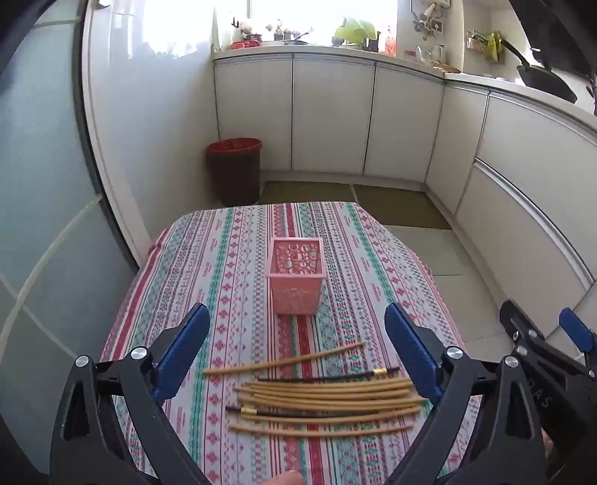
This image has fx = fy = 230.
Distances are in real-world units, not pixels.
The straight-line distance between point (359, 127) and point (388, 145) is eighteen centimetres.
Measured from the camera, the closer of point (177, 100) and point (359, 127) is point (177, 100).
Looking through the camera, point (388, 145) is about one hundred seven centimetres away.
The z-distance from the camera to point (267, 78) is eighty-six centimetres.
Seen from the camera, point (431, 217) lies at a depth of ninety-eight centimetres.
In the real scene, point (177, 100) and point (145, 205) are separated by fifty centimetres, point to point.
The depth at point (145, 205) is sixty-one centimetres.
